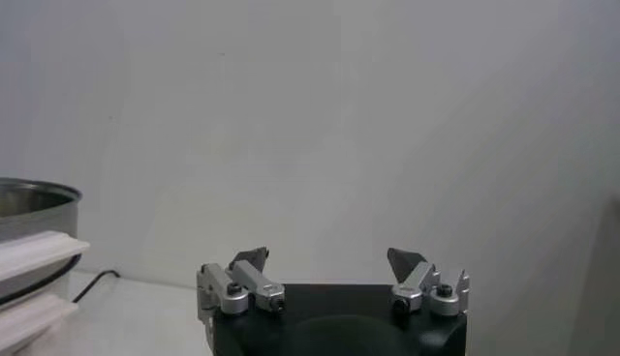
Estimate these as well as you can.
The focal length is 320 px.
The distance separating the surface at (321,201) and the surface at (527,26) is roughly 46.1 cm.
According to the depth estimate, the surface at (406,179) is 58.1 cm from the camera.
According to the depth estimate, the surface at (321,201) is 60.3 cm from the camera.
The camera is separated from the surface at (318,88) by 58.6 cm.
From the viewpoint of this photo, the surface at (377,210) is 59.3 cm away.
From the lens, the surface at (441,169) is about 57.2 cm away.
